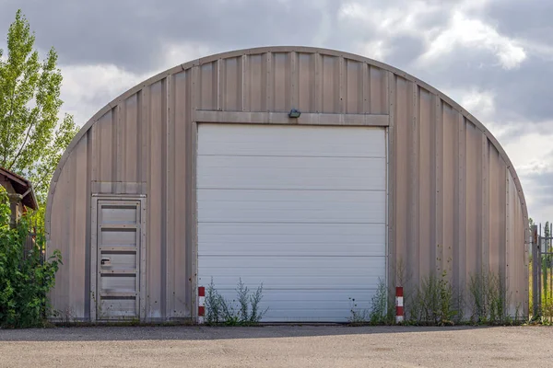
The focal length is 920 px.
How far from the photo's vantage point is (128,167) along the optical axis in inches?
695

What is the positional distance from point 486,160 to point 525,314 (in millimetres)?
3228

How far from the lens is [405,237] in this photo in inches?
719

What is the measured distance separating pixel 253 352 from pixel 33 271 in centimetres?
557

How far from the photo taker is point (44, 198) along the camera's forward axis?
1415 inches

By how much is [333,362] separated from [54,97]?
2591cm

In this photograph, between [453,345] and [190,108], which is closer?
[453,345]

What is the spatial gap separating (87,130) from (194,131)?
2.06 m

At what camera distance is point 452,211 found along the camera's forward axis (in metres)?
18.5

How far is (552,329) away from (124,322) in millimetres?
8126

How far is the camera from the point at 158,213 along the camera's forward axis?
17.6m

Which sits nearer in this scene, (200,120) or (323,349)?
(323,349)

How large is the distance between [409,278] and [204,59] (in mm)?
5923

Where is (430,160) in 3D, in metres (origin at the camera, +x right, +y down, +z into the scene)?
(3.11, -0.47, 18.44)

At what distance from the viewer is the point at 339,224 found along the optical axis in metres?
18.2

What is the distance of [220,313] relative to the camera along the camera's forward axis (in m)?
17.6

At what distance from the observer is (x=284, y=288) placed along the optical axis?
18.0 metres

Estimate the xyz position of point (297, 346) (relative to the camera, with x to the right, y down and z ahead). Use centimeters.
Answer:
(32, 248, 1398)

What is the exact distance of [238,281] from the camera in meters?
17.9

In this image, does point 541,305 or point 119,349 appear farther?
point 541,305

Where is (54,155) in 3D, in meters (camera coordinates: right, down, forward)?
(-8.55, -1.12, 35.31)
